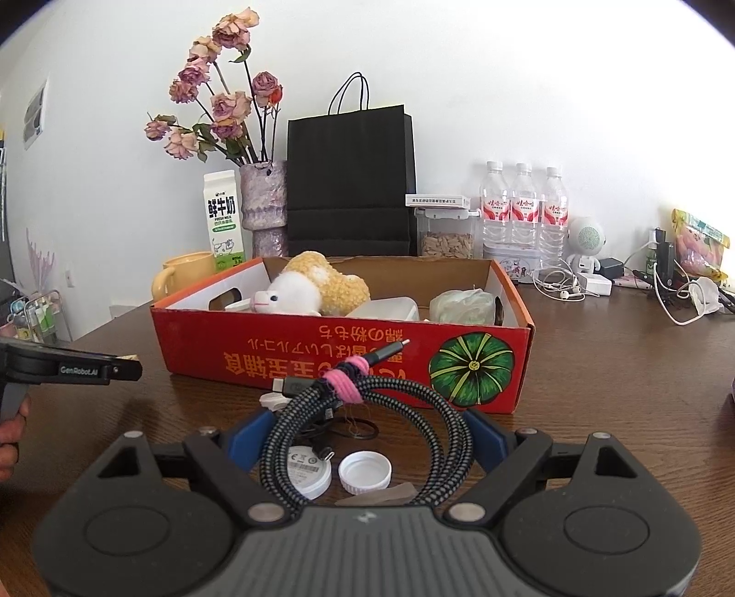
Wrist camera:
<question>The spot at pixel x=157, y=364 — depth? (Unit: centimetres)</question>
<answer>Its depth is about 32.7 cm.</answer>
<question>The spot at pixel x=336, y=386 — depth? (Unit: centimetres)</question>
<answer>Its depth is about 14.0 cm.</answer>
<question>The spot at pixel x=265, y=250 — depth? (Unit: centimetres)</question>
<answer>Its depth is about 71.9 cm.</answer>
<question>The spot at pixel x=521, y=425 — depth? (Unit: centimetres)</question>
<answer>Its depth is about 22.4 cm.</answer>
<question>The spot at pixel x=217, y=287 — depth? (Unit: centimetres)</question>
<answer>Its depth is about 37.9 cm.</answer>
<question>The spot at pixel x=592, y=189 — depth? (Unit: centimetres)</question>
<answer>Its depth is about 57.0 cm.</answer>
